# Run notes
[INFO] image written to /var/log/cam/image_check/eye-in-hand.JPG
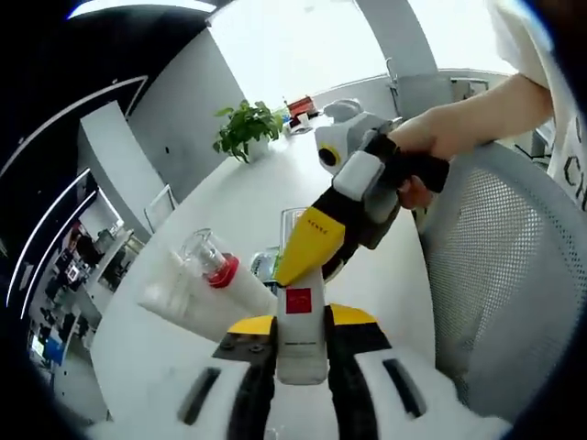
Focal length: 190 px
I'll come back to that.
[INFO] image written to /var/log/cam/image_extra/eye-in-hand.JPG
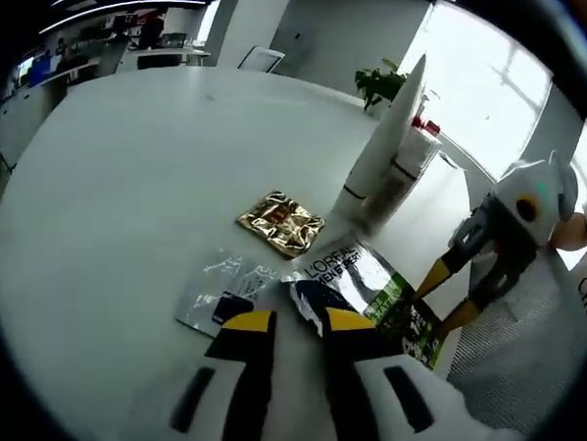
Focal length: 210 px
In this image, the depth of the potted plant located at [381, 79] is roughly 772 mm.
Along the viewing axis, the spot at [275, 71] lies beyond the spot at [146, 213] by 2673 mm.
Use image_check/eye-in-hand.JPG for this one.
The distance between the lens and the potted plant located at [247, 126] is 841 mm.
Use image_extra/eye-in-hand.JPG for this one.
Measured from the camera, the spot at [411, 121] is 143 mm away.
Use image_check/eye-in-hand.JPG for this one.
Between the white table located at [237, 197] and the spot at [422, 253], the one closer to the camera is the spot at [422, 253].
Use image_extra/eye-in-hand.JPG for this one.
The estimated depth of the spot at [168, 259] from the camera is 126 mm.
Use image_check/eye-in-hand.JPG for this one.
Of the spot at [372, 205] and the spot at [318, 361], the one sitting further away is the spot at [372, 205].
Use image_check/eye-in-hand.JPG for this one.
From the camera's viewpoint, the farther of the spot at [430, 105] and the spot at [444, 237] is the spot at [430, 105].
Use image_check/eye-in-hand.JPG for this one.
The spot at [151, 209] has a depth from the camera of 944 mm.
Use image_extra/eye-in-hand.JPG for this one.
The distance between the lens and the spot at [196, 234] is 148 mm.
